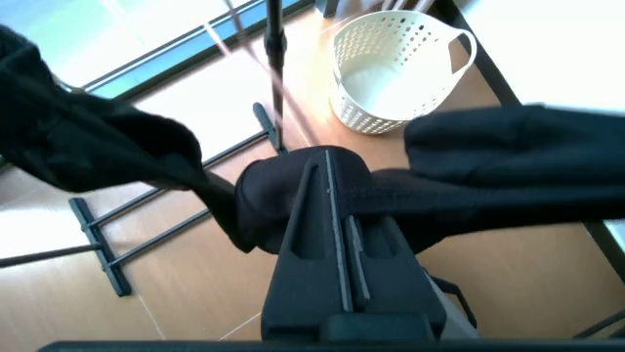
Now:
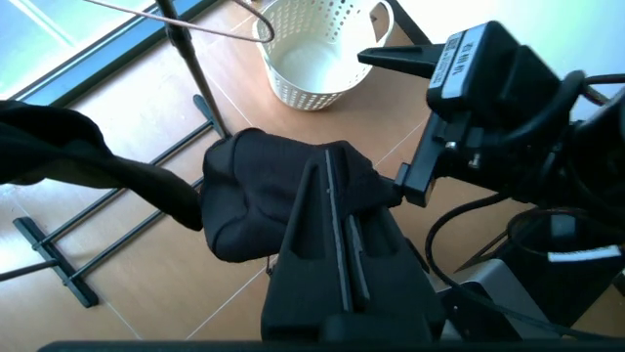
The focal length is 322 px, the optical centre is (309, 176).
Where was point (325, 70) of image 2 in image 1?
[389, 96]
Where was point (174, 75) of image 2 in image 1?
[238, 81]
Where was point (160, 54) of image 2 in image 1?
[229, 59]
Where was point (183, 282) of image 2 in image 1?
[214, 287]
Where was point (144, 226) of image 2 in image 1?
[185, 225]
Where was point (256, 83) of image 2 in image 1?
[317, 99]
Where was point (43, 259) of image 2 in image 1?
[88, 242]
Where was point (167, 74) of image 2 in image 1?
[232, 79]
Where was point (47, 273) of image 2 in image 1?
[90, 256]
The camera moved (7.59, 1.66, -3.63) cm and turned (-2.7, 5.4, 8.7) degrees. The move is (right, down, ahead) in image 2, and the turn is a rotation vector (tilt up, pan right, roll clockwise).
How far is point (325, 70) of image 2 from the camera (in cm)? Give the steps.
Same point in image 1: (389, 96)
Lens distortion: small
With the camera's turn undone = (389, 96) rotated by (2.7, -5.4, -8.7) degrees = (344, 72)
Shift in x = 344 - 325 = 19 px
Pixels from centre = 344 - 309 = 35 px
Depth = (focal length × move right - pixels from centre × move ahead) / shift = (322 × 7.59 - 35 × (-3.63)) / 19 = (2443.98 - (-127.05)) / 19 = 2571.03 / 19 = 135.3 cm
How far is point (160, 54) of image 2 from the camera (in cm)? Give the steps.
Same point in image 1: (229, 59)
Lens distortion: small
With the camera's turn undone = (229, 59) rotated by (2.7, -5.4, -8.7) degrees = (175, 54)
Shift in x = 175 - 160 = 15 px
Pixels from centre = 175 - 309 = -134 px
Depth = (focal length × move right - pixels from centre × move ahead) / shift = (322 × 7.59 - (-134) × (-3.63)) / 15 = (2443.98 - 486.42) / 15 = 1957.56 / 15 = 130.5 cm
